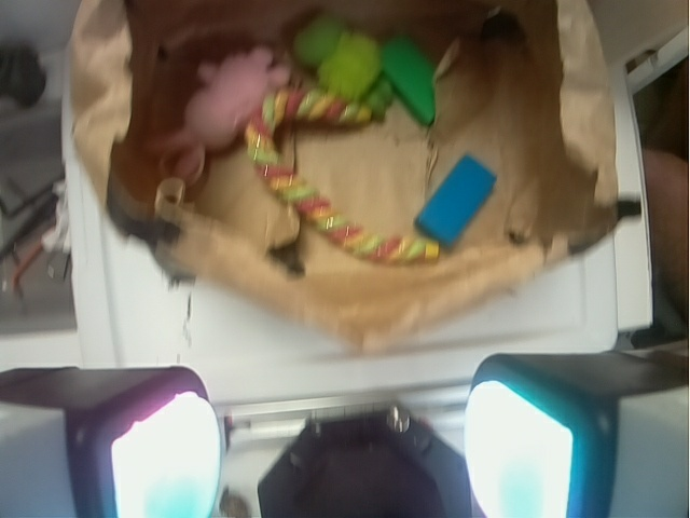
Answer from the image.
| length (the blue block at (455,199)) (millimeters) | 65 |
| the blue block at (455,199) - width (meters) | 0.032 |
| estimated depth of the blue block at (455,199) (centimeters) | 25.4 |
